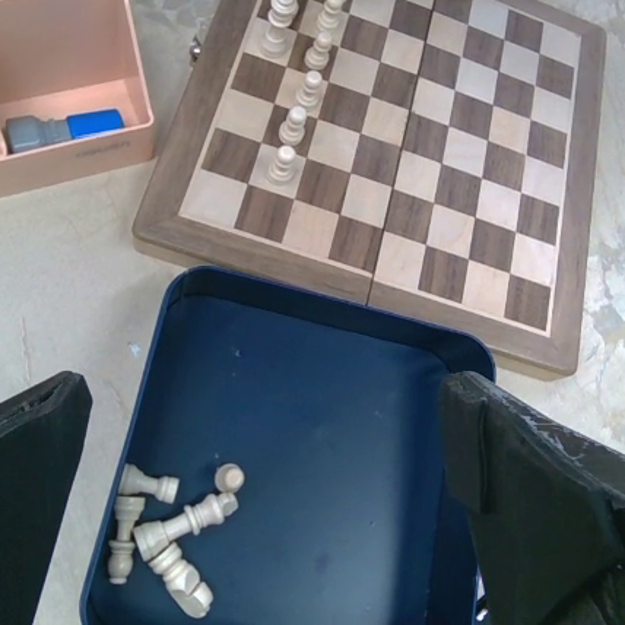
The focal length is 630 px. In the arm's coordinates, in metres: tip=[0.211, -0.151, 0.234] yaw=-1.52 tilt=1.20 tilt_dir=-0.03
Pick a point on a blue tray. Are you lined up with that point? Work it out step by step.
Blue tray: pixel (292, 376)
Spot straight below the gripper: (207, 462)
Error right in the picture ≈ 0.048 m
Error up in the picture ≈ 0.051 m
Picture right, in the arm's axes = (cos(yaw), sin(yaw)) = (cos(-1.52), sin(-1.52)) = (0.051, -0.999)
Picture up, in the arm's axes = (-sin(yaw), cos(yaw)) = (0.999, 0.051)
Move = error right * picture right + error up * picture up = 0.048 * (0.051, -0.999) + 0.051 * (0.999, 0.051) = (0.053, -0.045) m
New position = tip + move = (0.211, -0.151) + (0.053, -0.045) = (0.264, -0.196) m
Length of the move = sqrt(0.053^2 + (-0.045)^2) = 0.070 m
Lined up (within 0.02 m)? 0.070 >= 0.02, so no
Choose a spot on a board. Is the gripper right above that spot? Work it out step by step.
Board: pixel (425, 222)
Spot straight below the gripper: (207, 462)
Error right in the picture ≈ 0.128 m
Error up in the picture ≈ 0.148 m
Picture right, in the arm's axes = (cos(yaw), sin(yaw)) = (cos(-1.52), sin(-1.52)) = (0.051, -0.999)
Picture up, in the arm's axes = (-sin(yaw), cos(yaw)) = (0.999, 0.051)
Move = error right * picture right + error up * picture up = 0.128 * (0.051, -0.999) + 0.148 * (0.999, 0.051) = (0.154, -0.120) m
New position = tip + move = (0.211, -0.151) + (0.154, -0.120) = (0.365, -0.271) m
Length of the move = sqrt(0.154^2 + (-0.120)^2) = 0.195 m
Lined up (within 0.02 m)? 0.195 >= 0.02, so no
